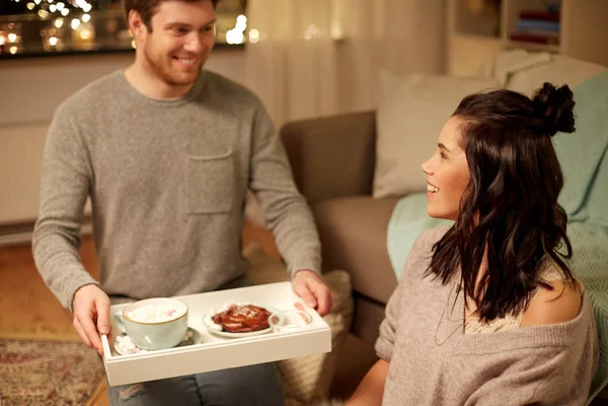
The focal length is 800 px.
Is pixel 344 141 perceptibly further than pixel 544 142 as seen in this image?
Yes

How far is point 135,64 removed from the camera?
178 centimetres

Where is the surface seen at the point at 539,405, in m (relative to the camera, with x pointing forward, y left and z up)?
(1.17, -0.35, -0.30)

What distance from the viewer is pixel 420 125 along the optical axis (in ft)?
7.54

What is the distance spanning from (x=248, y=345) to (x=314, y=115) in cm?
238

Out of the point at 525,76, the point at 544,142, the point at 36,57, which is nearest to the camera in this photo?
the point at 544,142

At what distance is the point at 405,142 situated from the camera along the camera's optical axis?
7.59 feet

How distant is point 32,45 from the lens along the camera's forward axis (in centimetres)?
335

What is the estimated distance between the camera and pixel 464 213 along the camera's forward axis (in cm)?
120

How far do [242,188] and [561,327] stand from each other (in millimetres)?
924

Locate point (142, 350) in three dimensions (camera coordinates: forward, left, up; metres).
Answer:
(1.27, 0.26, -0.23)

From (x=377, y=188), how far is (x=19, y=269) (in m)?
1.58

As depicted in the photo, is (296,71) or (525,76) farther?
(296,71)

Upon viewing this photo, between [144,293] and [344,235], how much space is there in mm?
631

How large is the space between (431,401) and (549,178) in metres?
0.39

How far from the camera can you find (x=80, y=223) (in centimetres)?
169

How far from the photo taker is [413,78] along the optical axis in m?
2.42

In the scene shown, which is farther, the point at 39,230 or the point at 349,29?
the point at 349,29

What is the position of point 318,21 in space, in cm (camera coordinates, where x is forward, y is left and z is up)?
(348, -6, 79)

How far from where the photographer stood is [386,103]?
2404 mm

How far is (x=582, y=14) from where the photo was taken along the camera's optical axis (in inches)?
99.8

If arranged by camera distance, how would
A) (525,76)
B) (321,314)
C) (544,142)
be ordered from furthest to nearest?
(525,76)
(321,314)
(544,142)

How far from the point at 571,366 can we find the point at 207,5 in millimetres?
1043
